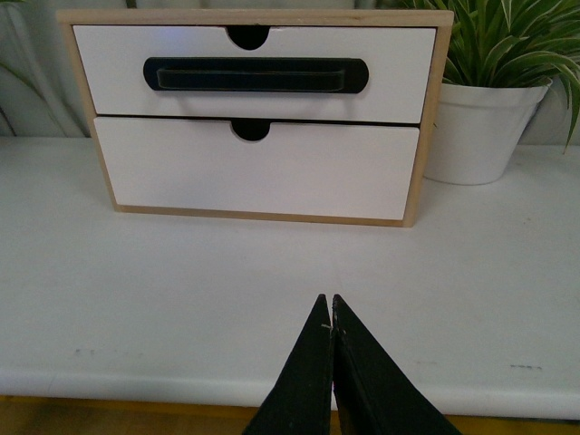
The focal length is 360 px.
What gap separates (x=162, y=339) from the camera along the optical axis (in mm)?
273

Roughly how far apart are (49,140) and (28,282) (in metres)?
0.473

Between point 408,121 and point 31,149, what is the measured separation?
2.154 ft

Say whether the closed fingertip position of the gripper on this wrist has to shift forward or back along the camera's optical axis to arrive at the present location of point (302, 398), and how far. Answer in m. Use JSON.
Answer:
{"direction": "back", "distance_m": 0.037}

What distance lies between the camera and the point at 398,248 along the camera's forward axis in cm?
37.1

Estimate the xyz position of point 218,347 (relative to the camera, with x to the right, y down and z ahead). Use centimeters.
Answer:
(-5.3, 9.3, 26.6)

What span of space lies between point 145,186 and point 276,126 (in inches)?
6.58

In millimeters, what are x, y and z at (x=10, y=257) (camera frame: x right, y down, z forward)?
(-286, 37, 365)

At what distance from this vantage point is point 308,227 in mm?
406

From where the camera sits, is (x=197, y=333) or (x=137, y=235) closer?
(x=197, y=333)

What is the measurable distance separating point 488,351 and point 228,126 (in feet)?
0.962

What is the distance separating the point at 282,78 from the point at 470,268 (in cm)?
24.7

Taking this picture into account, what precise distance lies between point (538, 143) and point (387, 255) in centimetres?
46.5

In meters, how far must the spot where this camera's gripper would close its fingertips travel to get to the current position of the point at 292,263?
0.252

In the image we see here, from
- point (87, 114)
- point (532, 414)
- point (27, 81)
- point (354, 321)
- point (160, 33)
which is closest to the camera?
point (354, 321)

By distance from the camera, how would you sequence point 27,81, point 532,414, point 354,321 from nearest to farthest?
1. point 354,321
2. point 532,414
3. point 27,81

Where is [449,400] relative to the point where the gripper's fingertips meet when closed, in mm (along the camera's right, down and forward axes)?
(96, 95, 135)

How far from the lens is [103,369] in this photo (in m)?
0.250

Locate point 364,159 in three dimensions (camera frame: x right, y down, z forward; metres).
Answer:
(0.073, -0.062, 0.357)

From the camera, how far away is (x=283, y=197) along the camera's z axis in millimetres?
390

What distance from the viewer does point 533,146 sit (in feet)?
2.068

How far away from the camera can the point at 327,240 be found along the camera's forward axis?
38.3 centimetres

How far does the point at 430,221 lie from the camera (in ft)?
1.369

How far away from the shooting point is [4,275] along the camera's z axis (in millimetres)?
341

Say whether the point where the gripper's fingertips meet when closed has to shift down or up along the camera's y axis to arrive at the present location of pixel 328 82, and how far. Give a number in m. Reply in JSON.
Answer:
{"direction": "up", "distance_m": 0.139}

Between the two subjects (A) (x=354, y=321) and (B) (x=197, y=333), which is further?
(B) (x=197, y=333)

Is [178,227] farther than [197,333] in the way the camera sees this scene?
Yes
